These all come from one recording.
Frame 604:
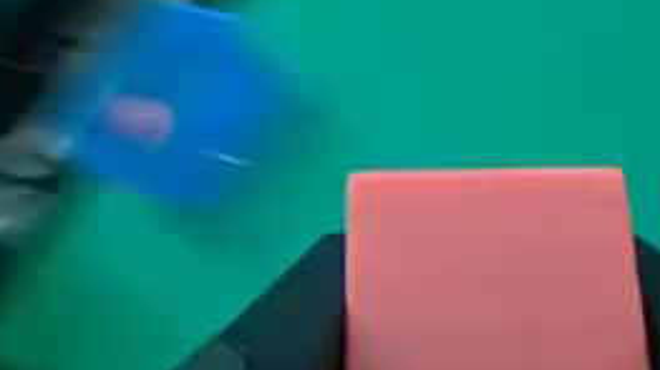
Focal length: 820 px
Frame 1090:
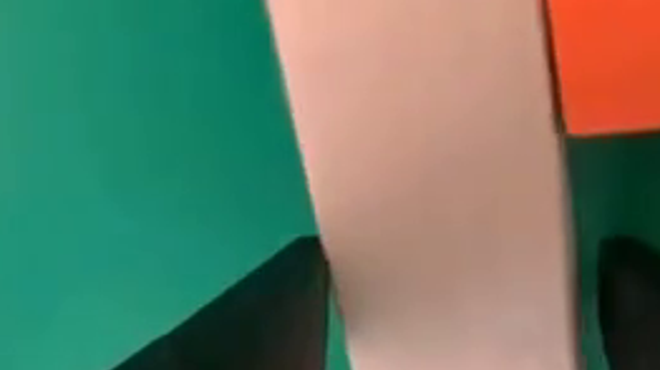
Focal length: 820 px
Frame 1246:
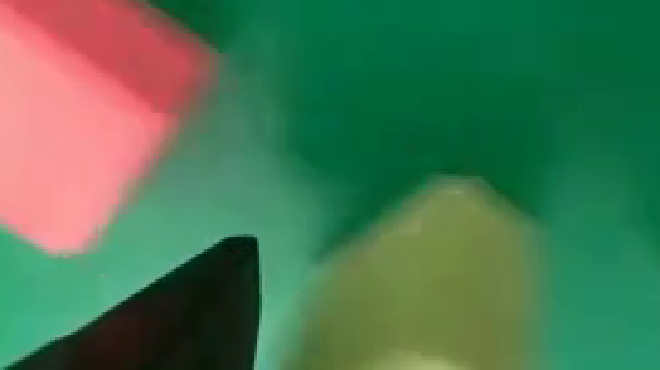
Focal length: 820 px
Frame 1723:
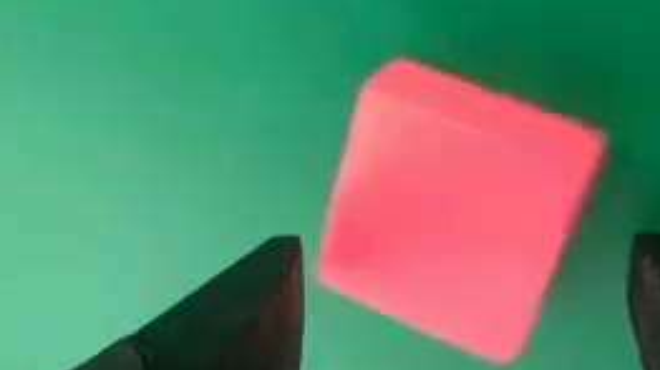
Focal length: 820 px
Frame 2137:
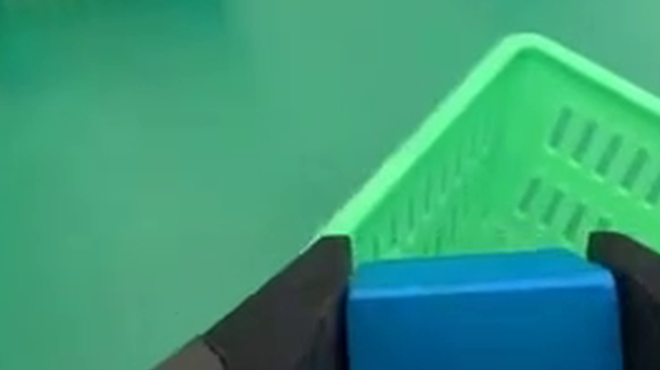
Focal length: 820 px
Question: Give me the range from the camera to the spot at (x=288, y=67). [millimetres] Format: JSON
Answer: {"result_mm": 267}

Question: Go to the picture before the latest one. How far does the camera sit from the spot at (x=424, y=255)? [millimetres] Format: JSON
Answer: {"result_mm": 107}

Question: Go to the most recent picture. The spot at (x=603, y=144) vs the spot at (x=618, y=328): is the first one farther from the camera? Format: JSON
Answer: {"result": true}

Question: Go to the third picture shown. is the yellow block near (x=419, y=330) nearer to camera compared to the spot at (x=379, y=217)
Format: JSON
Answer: {"result": true}

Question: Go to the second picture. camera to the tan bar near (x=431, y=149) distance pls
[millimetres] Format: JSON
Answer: {"result_mm": 91}

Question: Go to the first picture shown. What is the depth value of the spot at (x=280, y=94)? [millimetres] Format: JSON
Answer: {"result_mm": 454}

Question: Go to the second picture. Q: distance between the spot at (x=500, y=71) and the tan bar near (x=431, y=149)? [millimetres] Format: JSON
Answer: {"result_mm": 12}

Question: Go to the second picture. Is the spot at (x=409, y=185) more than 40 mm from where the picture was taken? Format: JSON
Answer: {"result": true}

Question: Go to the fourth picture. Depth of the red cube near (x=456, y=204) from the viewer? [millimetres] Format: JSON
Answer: {"result_mm": 102}

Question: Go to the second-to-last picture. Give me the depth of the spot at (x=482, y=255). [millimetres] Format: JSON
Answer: {"result_mm": 103}

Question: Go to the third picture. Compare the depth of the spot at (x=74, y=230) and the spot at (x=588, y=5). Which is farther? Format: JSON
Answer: {"result": "spot at (x=74, y=230)"}

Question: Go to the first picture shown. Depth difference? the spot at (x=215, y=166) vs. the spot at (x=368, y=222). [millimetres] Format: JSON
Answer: {"result_mm": 361}

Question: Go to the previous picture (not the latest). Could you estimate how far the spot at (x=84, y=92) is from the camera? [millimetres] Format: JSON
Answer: {"result_mm": 149}

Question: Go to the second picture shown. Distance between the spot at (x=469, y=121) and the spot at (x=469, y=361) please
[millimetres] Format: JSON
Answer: {"result_mm": 33}

